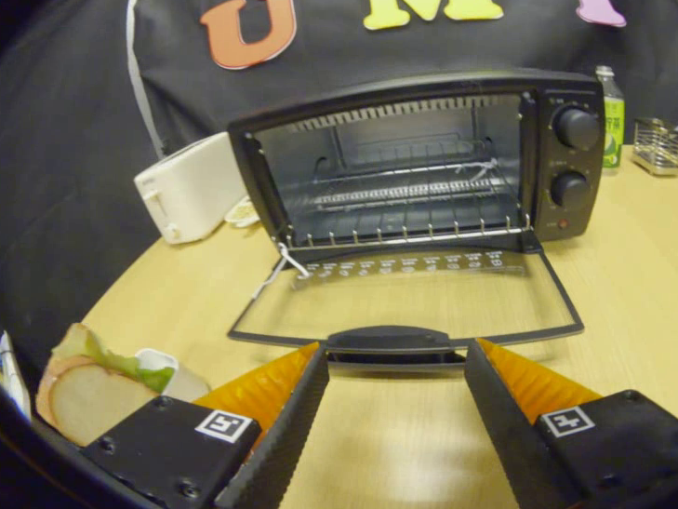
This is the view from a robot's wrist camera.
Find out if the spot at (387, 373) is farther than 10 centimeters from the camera yes
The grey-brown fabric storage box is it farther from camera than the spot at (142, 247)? I don't see any grey-brown fabric storage box in this image.
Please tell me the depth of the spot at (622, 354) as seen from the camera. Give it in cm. about 13.8 centimeters
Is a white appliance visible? yes
